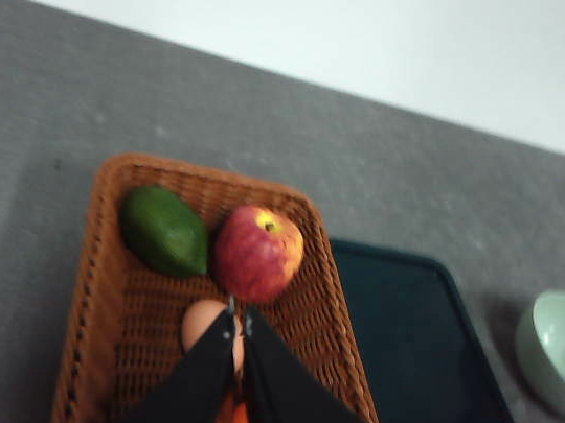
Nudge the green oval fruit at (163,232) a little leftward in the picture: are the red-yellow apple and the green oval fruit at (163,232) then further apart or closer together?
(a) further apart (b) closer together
a

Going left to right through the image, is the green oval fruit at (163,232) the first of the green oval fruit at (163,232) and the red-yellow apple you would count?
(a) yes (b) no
a

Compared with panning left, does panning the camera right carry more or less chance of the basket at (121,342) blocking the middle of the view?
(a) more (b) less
b

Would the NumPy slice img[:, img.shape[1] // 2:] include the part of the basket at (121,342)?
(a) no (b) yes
a

